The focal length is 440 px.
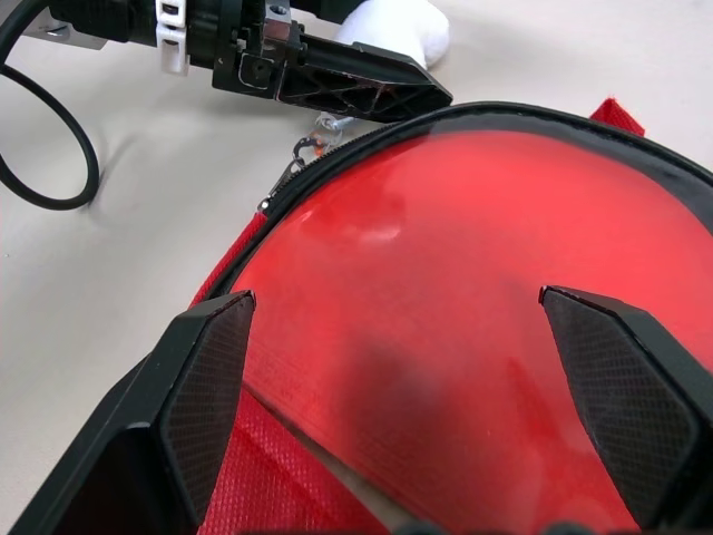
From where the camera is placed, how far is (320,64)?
0.574 feet

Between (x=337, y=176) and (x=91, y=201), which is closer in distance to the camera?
(x=337, y=176)

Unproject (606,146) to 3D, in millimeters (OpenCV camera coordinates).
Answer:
(94, -44, 159)

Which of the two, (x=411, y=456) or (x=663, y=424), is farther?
(x=411, y=456)

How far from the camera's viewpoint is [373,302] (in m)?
0.128

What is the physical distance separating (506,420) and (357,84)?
5.58 inches

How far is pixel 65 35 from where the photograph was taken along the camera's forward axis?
17.6 centimetres

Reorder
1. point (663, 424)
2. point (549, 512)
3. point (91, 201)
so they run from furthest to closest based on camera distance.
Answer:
point (91, 201) → point (549, 512) → point (663, 424)

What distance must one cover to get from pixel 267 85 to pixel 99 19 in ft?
0.218

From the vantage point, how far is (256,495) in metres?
0.107

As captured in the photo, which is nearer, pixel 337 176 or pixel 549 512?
pixel 549 512

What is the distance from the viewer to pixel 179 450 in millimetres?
64

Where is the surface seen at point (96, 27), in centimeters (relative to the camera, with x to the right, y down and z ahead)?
(-9.9, -9.3, 16.8)

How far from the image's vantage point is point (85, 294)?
197 mm

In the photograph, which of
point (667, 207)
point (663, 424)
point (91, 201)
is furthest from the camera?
point (91, 201)

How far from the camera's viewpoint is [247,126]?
236 mm

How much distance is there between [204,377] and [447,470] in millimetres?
67

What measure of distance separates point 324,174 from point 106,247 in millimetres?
124

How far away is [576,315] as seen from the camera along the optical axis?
0.091 m

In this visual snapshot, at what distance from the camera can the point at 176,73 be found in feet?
0.603

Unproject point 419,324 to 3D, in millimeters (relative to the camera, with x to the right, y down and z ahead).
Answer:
(19, 16, 123)

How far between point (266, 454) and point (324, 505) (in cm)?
1.9

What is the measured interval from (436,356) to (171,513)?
7.4cm
